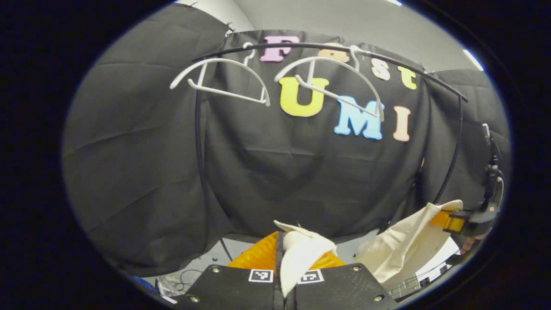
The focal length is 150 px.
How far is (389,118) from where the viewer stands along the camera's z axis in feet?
2.645

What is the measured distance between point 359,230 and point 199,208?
141.9 centimetres

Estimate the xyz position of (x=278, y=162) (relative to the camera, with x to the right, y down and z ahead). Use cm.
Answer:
(2.2, 5.5, 103.7)

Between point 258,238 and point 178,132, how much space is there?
133.4cm

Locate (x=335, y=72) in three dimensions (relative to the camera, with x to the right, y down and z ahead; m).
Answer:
(0.413, -0.678, 0.867)

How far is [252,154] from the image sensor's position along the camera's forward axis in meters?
1.067

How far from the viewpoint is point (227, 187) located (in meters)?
1.211

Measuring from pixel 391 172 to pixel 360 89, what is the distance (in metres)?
0.721

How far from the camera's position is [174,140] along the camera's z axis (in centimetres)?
79.2

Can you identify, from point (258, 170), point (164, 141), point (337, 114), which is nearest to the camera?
point (164, 141)

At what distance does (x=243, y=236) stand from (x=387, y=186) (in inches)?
57.67

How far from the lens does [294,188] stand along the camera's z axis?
3.510 feet

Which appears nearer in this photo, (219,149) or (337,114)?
(337,114)

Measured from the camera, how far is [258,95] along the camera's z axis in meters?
1.059

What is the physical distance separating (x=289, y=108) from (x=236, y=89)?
0.466 m

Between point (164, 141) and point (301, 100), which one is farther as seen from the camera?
point (301, 100)

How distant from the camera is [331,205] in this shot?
1.049 m

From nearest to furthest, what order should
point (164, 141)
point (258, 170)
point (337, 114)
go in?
point (164, 141)
point (337, 114)
point (258, 170)

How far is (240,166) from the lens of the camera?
1121 millimetres

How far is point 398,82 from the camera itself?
0.735 m

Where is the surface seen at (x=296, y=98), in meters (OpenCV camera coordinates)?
(0.140, -0.446, 0.979)

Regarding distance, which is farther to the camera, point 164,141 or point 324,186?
point 324,186

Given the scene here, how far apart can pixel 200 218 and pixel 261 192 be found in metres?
0.582
